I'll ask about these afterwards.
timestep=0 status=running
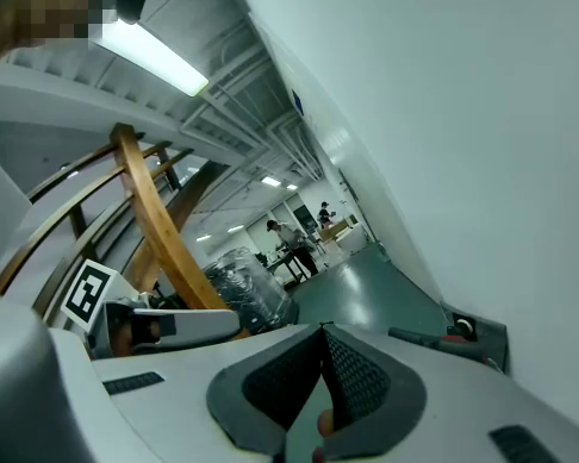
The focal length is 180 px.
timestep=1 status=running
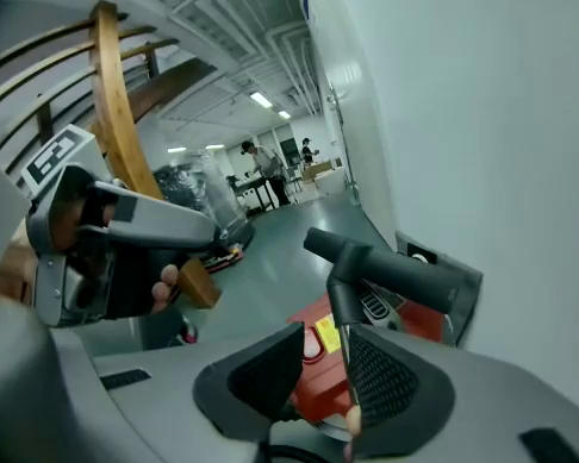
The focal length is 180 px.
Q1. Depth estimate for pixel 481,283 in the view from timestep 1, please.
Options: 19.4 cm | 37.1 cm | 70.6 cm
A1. 19.4 cm

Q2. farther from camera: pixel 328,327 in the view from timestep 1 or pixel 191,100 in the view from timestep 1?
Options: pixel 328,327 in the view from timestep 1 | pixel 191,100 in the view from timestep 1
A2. pixel 191,100 in the view from timestep 1

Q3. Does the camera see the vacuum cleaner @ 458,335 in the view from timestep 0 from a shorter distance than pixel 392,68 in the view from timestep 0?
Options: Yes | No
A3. No

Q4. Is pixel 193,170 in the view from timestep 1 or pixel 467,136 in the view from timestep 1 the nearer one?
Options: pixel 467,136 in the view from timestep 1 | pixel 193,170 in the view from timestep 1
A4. pixel 467,136 in the view from timestep 1

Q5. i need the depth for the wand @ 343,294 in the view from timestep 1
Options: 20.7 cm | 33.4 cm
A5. 20.7 cm

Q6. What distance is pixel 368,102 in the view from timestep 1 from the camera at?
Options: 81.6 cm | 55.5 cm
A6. 55.5 cm

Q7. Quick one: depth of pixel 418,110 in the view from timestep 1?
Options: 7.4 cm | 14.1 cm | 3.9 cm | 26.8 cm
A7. 26.8 cm

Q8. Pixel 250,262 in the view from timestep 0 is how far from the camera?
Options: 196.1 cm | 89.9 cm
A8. 196.1 cm

